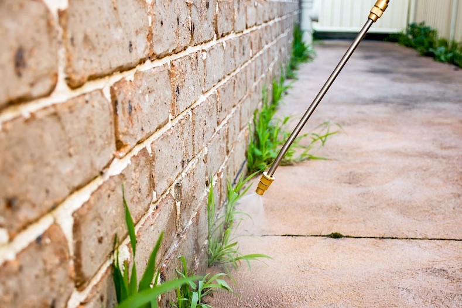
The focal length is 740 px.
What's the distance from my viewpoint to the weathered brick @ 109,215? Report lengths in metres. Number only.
0.747
